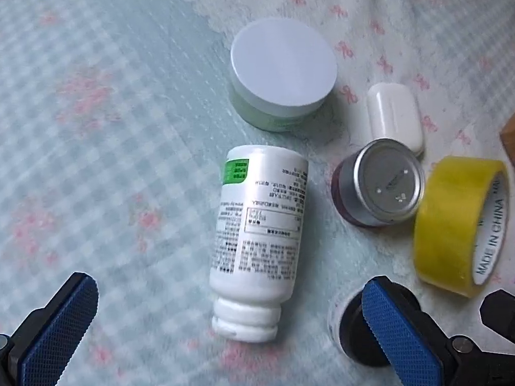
Sorting the pale green cream jar seen at (283, 72) and the white pill bottle seen at (260, 238) by pixel row counted from the top, largest first, which ends up first in the list: the white pill bottle seen at (260, 238) or the pale green cream jar seen at (283, 72)?

the white pill bottle

Which direction, right or left, would you tug the small white case seen at (395, 115) to get it nearer the middle of the image?

left

Wedging a spacer between the pale green cream jar seen at (283, 72) and the silver-lidded dark jar seen at (380, 184), should it be placed just right or left of the pale green cream jar seen at (283, 72) in the image?

right

Suppose I mirror this picture across its horizontal axis. Would the silver-lidded dark jar seen at (380, 184) then appear on the left or right?

right

